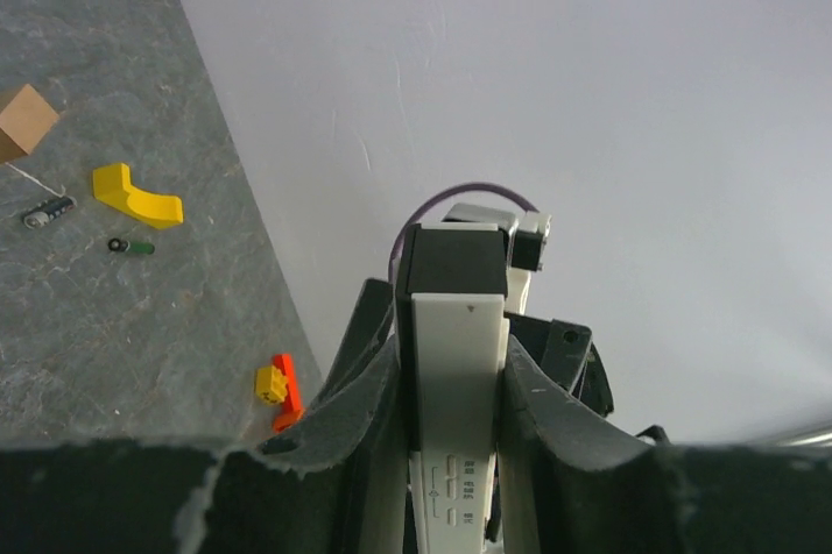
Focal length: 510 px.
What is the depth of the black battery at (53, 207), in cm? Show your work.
Real size ≈ 3.6 cm
Endpoints: (26, 225), (71, 197)
Apparent size = √((71 − 26)² + (225 − 197)²) = 53 px
Depth = focal length × real size / apparent size = 510 × 3.6 / 53 = 34.6 cm
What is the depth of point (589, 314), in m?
0.810
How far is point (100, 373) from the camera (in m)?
0.350
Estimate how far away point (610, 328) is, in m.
0.817
